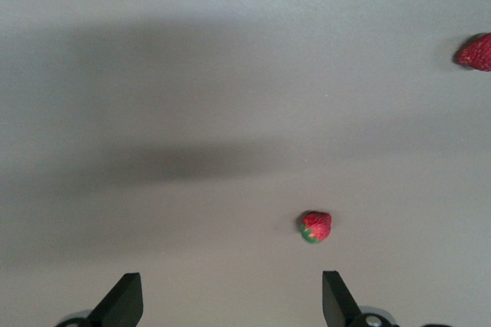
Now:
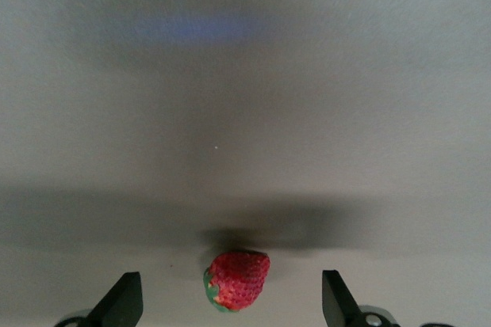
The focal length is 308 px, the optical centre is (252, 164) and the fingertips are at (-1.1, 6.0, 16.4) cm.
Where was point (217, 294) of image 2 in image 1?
[311, 232]
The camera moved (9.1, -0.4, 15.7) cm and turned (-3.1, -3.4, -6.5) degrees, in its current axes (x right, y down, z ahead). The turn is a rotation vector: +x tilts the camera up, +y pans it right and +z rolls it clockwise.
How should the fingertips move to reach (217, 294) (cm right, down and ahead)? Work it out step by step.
Same point in image 1: (311, 232)
Lens distortion: small
With the camera's turn undone = (311, 232) rotated by (3.1, 3.4, 6.5) degrees = (322, 223)
Shift in x = 322 - 217 = 105 px
Pixels from centre = 322 - 252 = 70 px
Depth = (focal length * move right - pixels from centre * move ahead) / shift = (308 * 9.1 - 70 * 15.7) / 105 = (2802.8 - 1099) / 105 = 1703.8 / 105 = 16.2 cm
Right of the camera = (x - centre x) * depth / focal length = (217 - 252) * 16.2 / 308 = -1.8 cm
Down from the camera = (y - centre y) * depth / focal length = (294 - 164) * 16.2 / 308 = 6.8 cm
Offset = (right, down, depth) - fingertips = (-1.8, 6.8, 16.2) - (-1.1, 6.0, 16.4) = (-0.7, 0.8, -0.2) cm
Between the fingers? yes
